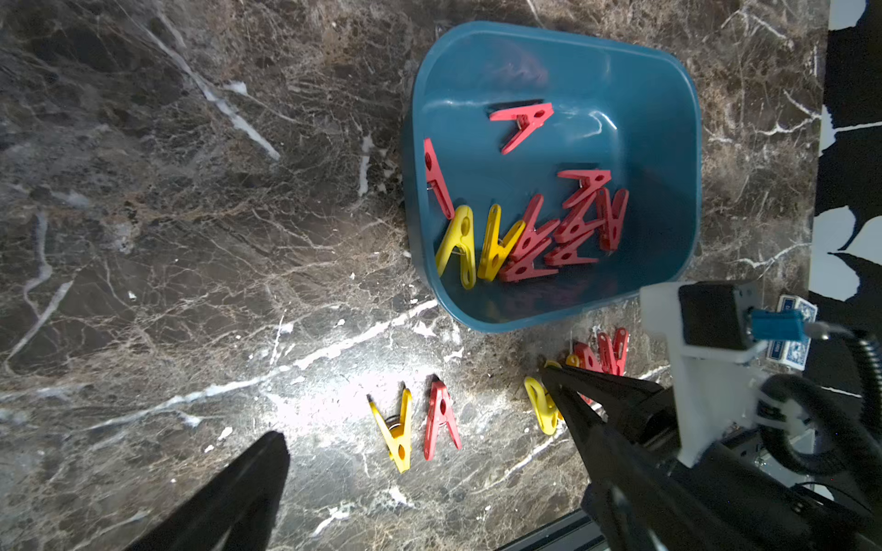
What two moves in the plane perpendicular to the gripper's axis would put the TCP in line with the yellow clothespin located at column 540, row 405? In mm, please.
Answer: Right by 93 millimetres; down by 132 millimetres
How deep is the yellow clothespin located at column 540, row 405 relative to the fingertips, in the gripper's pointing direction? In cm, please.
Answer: About 12.6 centimetres
